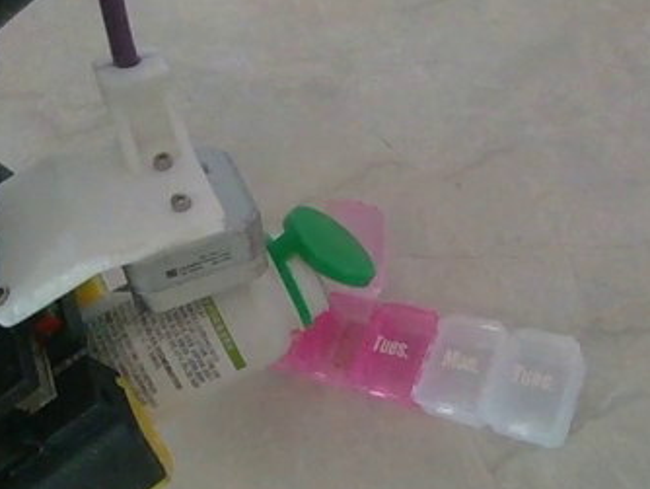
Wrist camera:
Please report the distance between the lens and the green cap at <325, 246>. Give it in millimeters. Digits only. 279
Please report the distance between the lens and the pill box at <442, 363>. Give it in millimeters. Digits only. 293
Please report the distance between the lens and the desk at <647, 145>. Give it in millimeters. Digits only. 338
